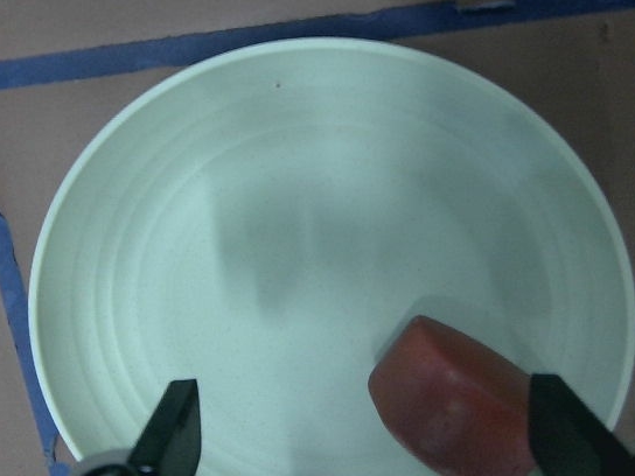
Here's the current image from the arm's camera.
Prompt: Would you say the bun at x=455, y=407 is left or right of the gripper?
Response: Right

Prompt: The bun at x=455, y=407 is how far from the camera? No need to be exact. Write numbers in words.
Response: Seven inches

